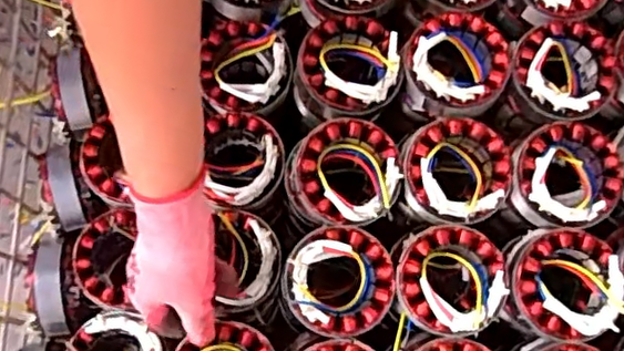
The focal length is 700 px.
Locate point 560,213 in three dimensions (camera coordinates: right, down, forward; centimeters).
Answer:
(19.1, 2.9, 53.8)

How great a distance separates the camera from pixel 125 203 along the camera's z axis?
609 millimetres

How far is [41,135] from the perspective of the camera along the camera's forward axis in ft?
2.165

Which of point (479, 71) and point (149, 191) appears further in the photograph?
point (479, 71)

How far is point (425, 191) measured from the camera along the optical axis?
21.90 inches

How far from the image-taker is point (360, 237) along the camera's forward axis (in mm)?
559

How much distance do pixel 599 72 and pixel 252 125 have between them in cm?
29.7

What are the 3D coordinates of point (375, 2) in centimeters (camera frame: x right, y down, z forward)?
(5.3, -14.6, 60.0)

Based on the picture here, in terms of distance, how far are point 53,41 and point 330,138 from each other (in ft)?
0.991

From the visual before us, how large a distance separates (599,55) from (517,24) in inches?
3.66

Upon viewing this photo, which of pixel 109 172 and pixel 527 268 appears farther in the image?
pixel 109 172

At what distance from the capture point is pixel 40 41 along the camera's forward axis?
64.9 cm

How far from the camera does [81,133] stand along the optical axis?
63.1 centimetres

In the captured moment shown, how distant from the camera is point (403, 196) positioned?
597 millimetres

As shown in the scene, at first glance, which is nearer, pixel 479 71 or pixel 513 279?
pixel 513 279

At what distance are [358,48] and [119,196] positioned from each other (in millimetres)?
243

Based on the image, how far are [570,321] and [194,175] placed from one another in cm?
30.9

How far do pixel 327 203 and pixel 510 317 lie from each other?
0.185m

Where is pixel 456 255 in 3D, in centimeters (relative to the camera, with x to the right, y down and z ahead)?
(12.3, 6.8, 59.3)

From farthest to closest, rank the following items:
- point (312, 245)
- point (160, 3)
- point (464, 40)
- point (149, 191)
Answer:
point (464, 40) → point (312, 245) → point (149, 191) → point (160, 3)

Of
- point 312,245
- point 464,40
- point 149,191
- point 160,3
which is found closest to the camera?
point 160,3

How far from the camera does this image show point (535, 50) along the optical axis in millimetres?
585

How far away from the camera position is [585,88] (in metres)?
0.611
